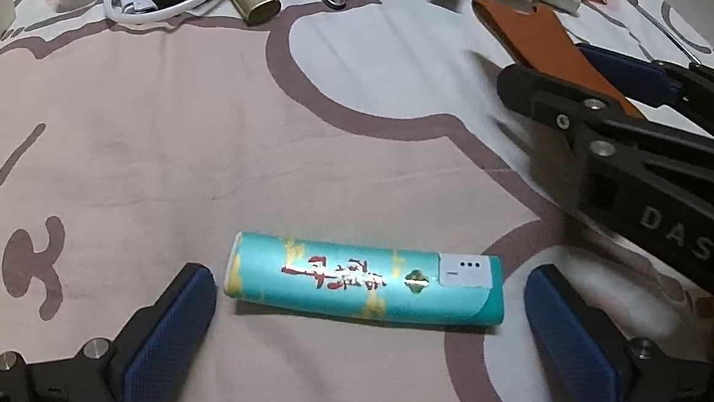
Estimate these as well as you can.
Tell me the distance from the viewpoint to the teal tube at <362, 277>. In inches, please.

3.8

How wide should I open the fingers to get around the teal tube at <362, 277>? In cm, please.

2.0

